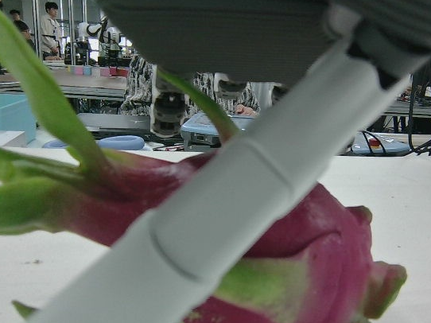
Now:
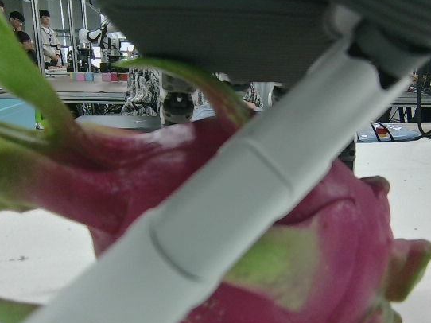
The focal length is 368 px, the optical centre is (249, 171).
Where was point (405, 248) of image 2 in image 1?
[382, 273]
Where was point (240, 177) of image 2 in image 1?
moved
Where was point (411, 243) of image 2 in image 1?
[388, 268]
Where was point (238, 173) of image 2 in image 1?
moved
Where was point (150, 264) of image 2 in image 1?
moved
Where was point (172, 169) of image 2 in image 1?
hidden
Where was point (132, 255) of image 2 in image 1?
moved
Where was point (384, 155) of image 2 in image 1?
[375, 170]
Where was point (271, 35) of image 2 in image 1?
on the gripper
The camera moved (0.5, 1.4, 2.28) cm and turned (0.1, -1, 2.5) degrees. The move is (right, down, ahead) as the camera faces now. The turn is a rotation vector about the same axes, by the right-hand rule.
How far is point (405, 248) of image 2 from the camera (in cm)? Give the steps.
Match in image 1: (382, 273)
Lens distortion: small
Without the rotation = (382, 273) rotated by (-0.1, 1, -2.5) degrees = (394, 268)
Parallax in y = 268 - 248 = 20 px
Pixels from centre = 268 - 171 = 97 px
Depth = (focal length * move down - pixels from centre * move ahead) / parallax = (368 * 1.4 - 97 * 2.28) / 20 = (515.2 - 221.16) / 20 = 294.04 / 20 = 14.7 cm
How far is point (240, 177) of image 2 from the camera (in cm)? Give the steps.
Match in image 1: it moved, so can't triangulate
Estimated depth: about 6.7 cm
